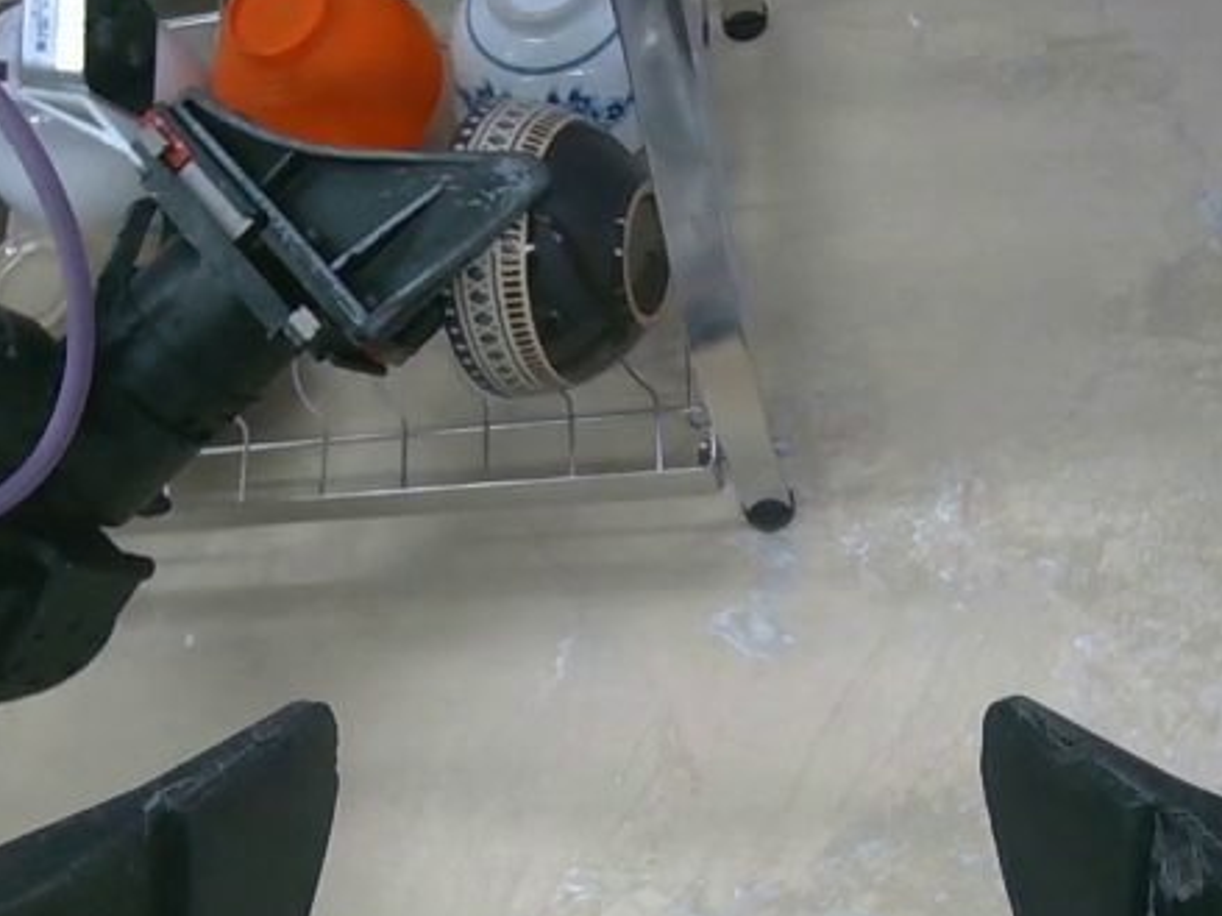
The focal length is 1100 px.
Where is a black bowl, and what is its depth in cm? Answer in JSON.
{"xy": [563, 296], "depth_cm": 38.9}
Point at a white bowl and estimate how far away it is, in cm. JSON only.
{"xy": [538, 40], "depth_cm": 45.3}
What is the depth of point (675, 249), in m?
0.322
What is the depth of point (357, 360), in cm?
37.8
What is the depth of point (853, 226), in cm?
51.8
